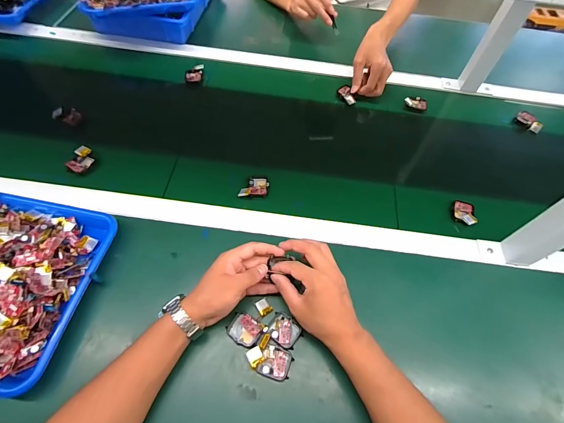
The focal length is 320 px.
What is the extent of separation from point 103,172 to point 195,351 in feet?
1.21

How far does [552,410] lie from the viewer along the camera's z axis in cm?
40.2

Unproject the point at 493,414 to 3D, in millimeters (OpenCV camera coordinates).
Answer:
(276, 263, 408)

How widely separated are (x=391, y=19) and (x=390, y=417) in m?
0.74

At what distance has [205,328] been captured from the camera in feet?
1.43

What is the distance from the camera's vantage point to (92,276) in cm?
45.4

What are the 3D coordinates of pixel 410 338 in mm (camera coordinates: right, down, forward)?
(183, 180, 449)

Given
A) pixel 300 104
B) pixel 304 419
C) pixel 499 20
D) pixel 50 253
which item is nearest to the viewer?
pixel 304 419

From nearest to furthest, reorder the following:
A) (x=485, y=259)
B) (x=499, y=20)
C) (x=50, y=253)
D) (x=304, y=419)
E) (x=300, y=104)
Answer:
1. (x=304, y=419)
2. (x=50, y=253)
3. (x=485, y=259)
4. (x=499, y=20)
5. (x=300, y=104)

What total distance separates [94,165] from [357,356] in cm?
53.5

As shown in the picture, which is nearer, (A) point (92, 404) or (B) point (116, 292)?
(A) point (92, 404)

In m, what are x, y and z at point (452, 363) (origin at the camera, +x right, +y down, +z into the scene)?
(0.236, 0.209, 0.435)

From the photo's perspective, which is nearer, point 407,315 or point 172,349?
point 172,349

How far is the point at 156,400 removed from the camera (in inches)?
15.45

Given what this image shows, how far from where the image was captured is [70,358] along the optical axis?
0.43m

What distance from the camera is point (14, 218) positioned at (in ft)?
1.57

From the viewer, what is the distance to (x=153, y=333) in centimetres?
38.6

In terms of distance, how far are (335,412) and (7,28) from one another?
1.01 meters

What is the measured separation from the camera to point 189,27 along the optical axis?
2.426 ft

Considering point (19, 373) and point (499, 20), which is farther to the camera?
point (499, 20)

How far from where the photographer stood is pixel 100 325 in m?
0.47

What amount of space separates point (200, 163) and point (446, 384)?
0.52m

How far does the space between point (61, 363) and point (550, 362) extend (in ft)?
2.17
